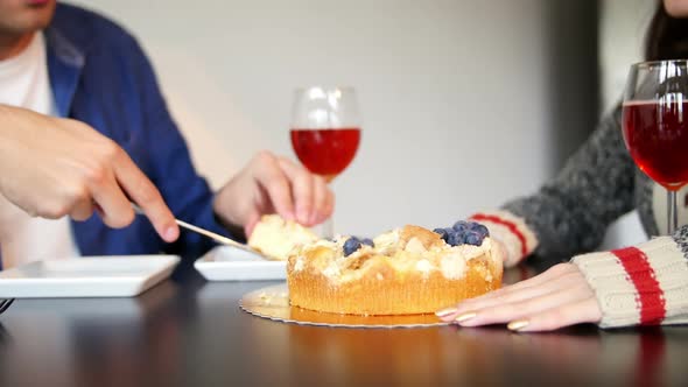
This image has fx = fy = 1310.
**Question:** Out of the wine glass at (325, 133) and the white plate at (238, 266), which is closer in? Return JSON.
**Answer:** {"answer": "white plate"}

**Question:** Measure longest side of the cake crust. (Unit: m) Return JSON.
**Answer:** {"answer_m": 0.19}

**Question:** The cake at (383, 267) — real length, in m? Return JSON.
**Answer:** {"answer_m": 0.23}

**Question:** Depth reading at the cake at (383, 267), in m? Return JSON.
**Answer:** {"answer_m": 1.17}

